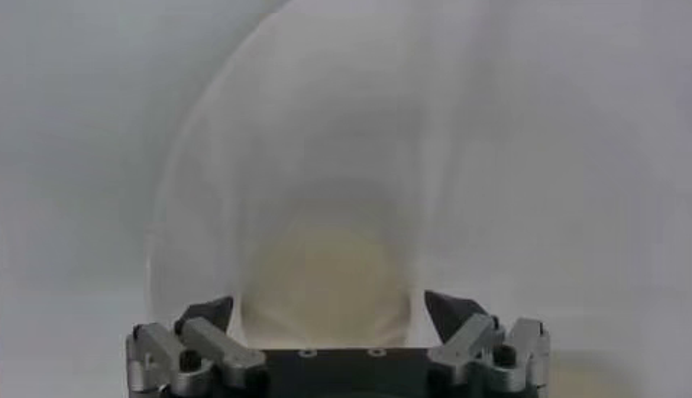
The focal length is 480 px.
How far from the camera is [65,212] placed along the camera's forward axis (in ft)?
0.730

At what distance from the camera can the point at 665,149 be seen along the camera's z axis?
0.235m

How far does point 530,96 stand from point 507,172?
0.037m

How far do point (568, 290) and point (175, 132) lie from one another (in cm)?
20.7

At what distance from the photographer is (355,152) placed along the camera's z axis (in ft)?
0.736

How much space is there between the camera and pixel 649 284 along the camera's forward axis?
0.807 feet

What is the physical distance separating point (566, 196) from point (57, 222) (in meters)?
0.248

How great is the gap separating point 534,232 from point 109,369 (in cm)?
22.3

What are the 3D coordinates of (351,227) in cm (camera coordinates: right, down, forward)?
(0.2, 1.4, 23.0)

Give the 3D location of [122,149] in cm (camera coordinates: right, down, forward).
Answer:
(-10.8, -2.4, 22.2)

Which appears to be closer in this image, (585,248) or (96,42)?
(96,42)

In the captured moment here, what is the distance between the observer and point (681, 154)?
0.772 feet

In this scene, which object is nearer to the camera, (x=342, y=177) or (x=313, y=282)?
(x=342, y=177)

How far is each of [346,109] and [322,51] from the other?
0.028 m

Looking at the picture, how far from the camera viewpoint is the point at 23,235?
0.222 metres

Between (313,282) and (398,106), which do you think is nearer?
(398,106)

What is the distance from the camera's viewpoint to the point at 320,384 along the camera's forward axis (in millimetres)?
145

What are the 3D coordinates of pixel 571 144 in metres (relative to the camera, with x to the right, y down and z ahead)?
(0.106, -0.026, 0.234)

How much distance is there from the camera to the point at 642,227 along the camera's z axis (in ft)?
0.794

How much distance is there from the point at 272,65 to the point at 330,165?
5.2cm

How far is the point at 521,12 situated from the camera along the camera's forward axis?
21.5 centimetres
